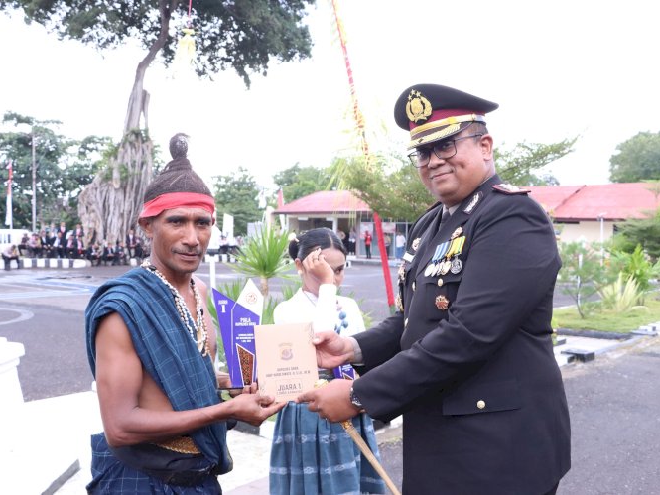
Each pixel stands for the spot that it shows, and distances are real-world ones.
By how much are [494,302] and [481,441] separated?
0.45 meters

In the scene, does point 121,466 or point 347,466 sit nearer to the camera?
point 121,466

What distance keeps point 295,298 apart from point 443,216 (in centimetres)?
131

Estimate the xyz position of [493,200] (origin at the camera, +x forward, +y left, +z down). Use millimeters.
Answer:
(2001, -546, -156)

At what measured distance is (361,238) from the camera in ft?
110

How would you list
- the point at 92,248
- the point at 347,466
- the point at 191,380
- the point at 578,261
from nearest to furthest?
the point at 191,380 → the point at 347,466 → the point at 578,261 → the point at 92,248

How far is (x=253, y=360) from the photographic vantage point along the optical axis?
2190 mm

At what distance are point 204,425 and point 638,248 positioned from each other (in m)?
14.1

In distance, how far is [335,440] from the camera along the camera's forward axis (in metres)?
2.98

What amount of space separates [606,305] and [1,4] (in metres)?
22.6

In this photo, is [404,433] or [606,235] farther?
[606,235]

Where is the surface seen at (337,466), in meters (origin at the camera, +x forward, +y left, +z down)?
(2.97, -0.04, 1.09)

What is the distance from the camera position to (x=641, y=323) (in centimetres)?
1107

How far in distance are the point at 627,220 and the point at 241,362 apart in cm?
1926

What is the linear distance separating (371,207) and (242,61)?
62.0ft

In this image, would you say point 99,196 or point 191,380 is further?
point 99,196

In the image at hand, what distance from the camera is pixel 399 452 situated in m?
4.70

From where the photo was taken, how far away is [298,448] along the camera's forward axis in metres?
2.98

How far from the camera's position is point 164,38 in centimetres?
2405

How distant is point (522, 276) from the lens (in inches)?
72.7

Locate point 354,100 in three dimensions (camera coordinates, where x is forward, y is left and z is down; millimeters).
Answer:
(6203, -257, -1524)

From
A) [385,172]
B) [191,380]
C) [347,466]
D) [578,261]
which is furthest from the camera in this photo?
[578,261]

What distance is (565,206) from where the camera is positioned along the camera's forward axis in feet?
95.3
